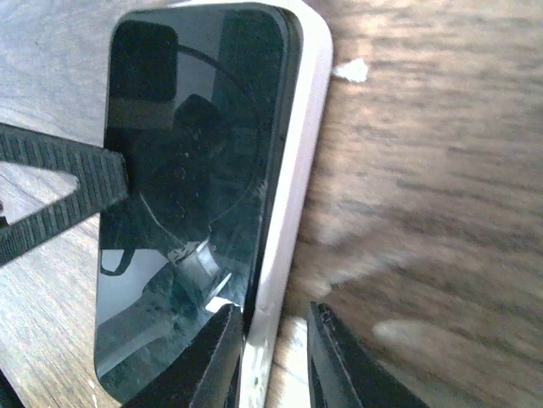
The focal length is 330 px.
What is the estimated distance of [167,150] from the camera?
0.352ft

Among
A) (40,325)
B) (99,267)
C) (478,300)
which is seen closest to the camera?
(478,300)

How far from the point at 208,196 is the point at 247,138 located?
0.022m

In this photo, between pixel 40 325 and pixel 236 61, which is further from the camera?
pixel 40 325

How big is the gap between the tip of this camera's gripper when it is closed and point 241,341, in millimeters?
11

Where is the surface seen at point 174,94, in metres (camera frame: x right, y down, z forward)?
(-0.030, -0.034, 0.103)

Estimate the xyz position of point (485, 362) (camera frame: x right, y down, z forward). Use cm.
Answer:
(4.8, 3.5, 7.3)

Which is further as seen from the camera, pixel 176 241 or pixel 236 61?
pixel 176 241

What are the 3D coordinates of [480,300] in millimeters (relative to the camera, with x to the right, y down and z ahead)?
(47, 21, 72)

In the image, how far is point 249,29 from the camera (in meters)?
0.086

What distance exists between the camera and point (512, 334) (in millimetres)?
69

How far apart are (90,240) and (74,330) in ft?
0.217

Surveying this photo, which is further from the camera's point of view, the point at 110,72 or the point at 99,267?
the point at 99,267

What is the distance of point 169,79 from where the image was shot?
0.338 feet

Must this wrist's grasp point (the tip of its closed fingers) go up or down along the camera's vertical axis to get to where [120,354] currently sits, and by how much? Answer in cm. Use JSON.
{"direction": "down", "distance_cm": 2.8}

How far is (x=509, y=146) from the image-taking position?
2.64 inches

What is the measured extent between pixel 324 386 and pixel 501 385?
39 mm

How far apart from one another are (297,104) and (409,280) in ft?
0.171

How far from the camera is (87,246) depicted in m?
0.180

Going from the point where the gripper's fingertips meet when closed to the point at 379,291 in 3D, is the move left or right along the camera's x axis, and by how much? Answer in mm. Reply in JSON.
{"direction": "right", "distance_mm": 27}

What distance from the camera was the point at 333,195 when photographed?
9.1 cm

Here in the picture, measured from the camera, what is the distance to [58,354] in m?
0.218

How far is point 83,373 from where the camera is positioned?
19.8cm

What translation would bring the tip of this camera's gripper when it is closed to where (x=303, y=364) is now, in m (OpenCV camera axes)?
(0.009, 0.015, 0.007)

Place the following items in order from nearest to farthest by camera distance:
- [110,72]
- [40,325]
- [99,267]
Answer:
1. [110,72]
2. [99,267]
3. [40,325]

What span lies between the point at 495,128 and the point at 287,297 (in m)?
0.071

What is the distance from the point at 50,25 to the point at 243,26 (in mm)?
162
